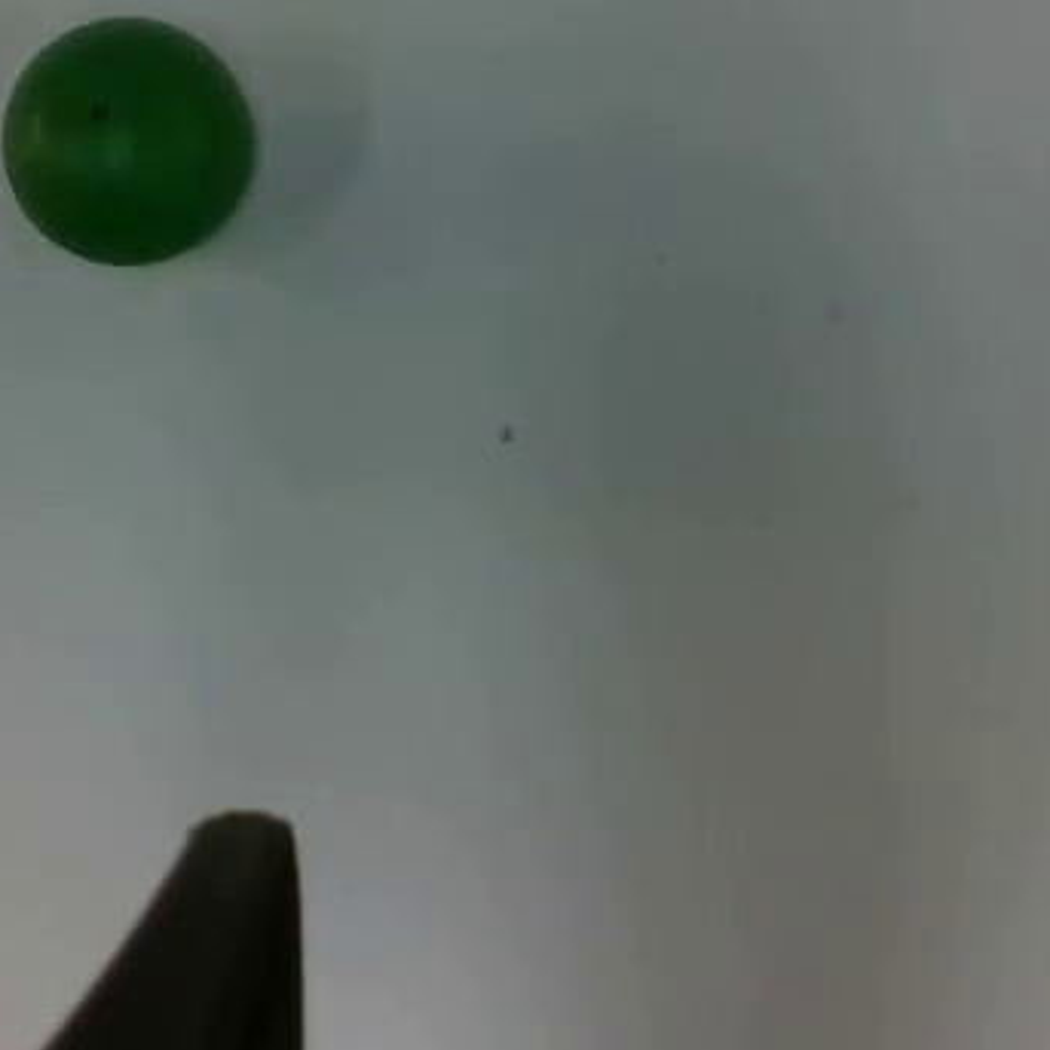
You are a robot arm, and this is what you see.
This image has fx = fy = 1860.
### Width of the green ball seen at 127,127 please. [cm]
4.2 centimetres.

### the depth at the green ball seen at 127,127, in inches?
12.3 inches.

